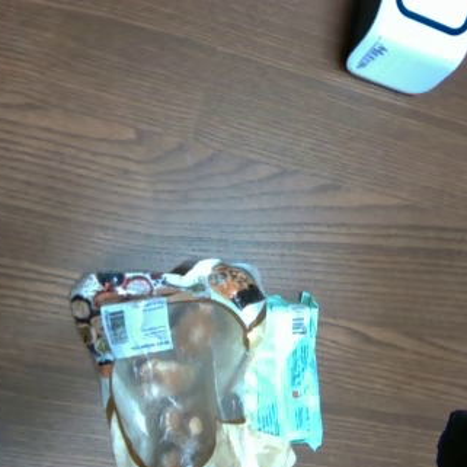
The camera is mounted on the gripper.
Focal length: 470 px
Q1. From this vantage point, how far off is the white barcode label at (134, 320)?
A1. approximately 341 mm

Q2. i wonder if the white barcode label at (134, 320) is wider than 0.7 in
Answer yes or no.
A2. yes

